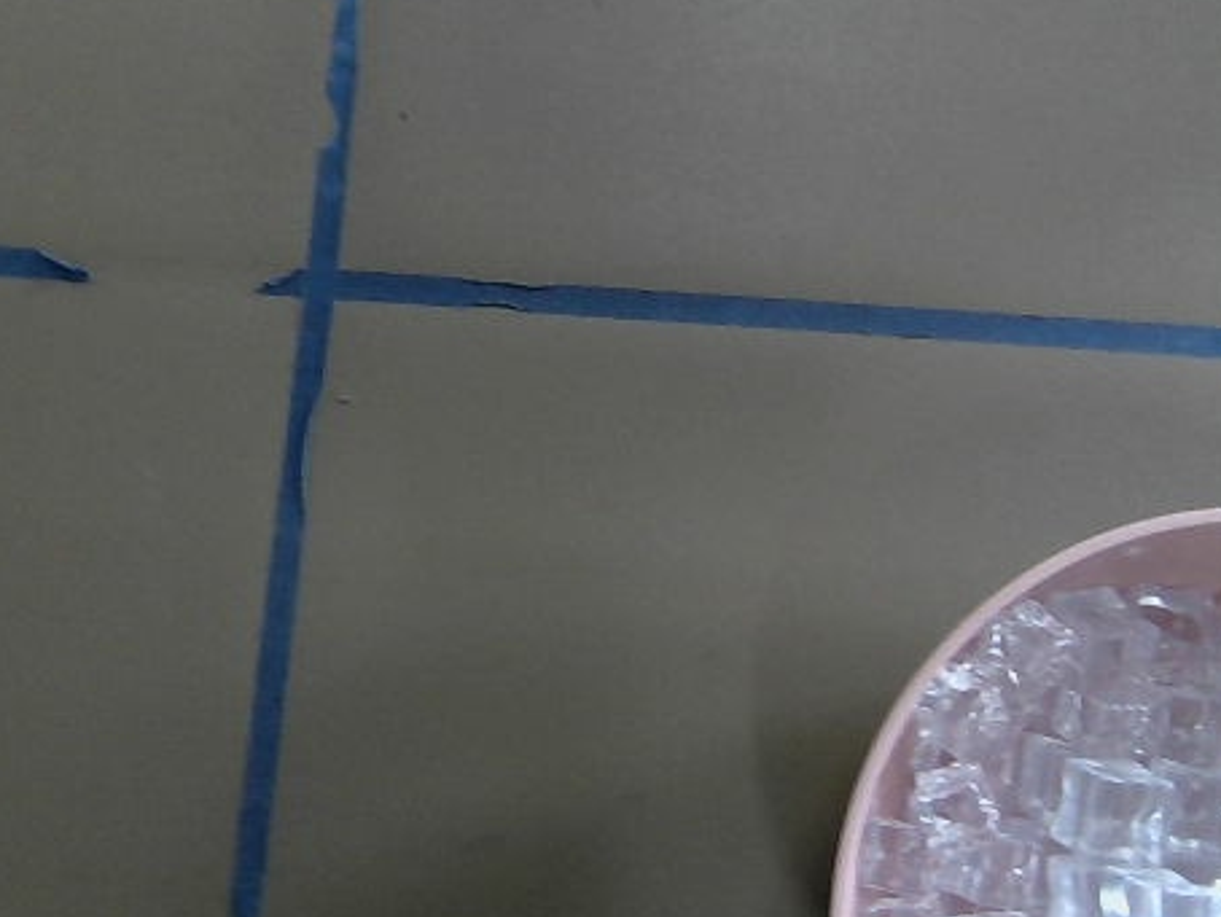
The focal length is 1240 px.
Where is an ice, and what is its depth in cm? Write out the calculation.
Position in the image: (1114, 800)
Edge pixels: (1060, 802), (1162, 815)
Apparent span = sqrt((1162 - 1060)^2 + (815 - 802)^2) = 103 px
Actual span: about 2.6 cm
Distance = focal length * actual span / apparent span = 1240 * 2.6 / 103 = 31.3 cm
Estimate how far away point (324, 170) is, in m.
0.40
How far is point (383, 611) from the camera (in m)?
0.39
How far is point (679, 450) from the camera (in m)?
0.40
